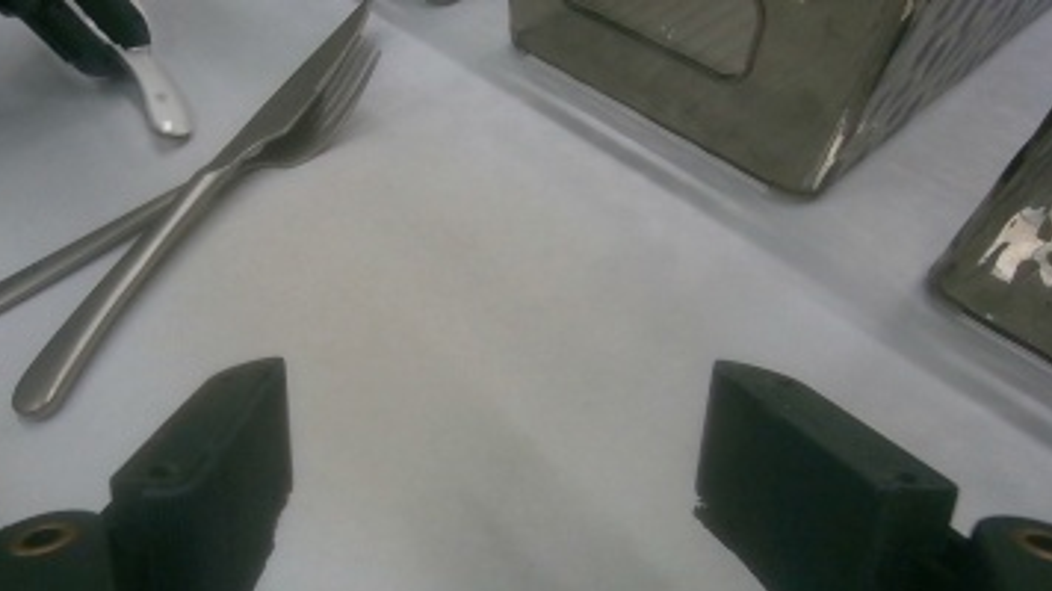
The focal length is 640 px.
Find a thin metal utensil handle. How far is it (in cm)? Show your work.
Location: (57, 367)
Edges: (24, 412), (206, 172)
Span in pixels = sqrt((206 - 24)**2 + (412 - 172)**2) = 301 px
Real span ~ 10.6 cm
Depth = focal length * real span / span in pixels = 640 * 10.6 / 301 = 22.5 cm
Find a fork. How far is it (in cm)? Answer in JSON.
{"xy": [282, 125], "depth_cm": 25.4}
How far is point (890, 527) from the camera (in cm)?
6.6
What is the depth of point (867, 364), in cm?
18.3
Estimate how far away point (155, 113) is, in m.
0.29
